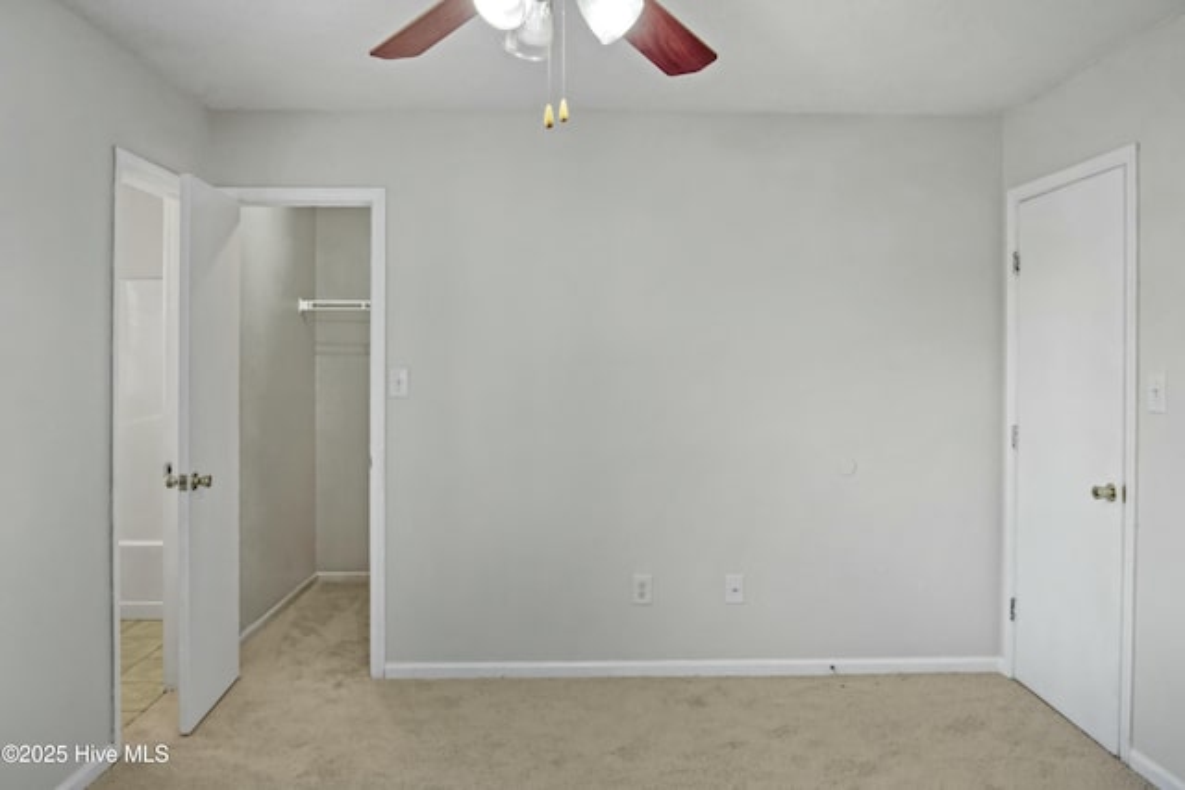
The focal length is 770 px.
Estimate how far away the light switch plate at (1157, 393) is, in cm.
250.4
